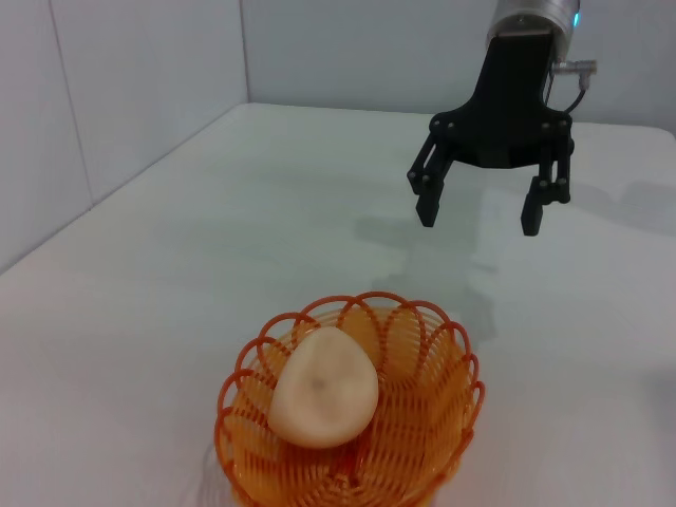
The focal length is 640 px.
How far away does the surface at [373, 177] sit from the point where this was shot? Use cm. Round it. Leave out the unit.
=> 70
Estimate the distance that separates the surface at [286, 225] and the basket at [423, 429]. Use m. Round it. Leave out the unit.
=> 0.29
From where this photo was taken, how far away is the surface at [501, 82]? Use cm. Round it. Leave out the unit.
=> 41
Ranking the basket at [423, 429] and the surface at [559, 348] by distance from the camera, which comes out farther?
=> surface at [559, 348]
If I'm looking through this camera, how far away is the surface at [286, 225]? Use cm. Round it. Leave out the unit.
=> 61
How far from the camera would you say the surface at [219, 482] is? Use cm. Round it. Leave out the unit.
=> 35
